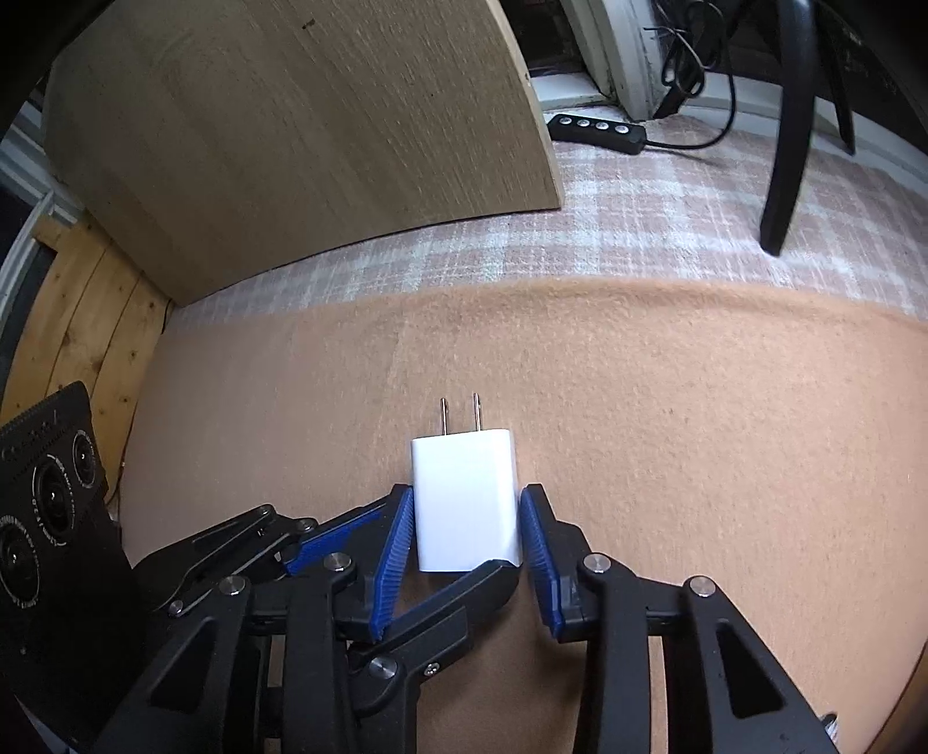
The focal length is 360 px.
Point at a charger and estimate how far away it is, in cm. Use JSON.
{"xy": [464, 504], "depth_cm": 11.3}
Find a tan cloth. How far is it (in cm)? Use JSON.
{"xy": [696, 406], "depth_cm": 12.0}
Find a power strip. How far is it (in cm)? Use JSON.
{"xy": [597, 130], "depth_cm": 17.7}
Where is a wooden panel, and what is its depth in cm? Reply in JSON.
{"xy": [302, 138], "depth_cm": 16.0}
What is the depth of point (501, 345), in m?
0.165
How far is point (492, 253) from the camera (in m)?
0.191
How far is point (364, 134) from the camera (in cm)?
15.8
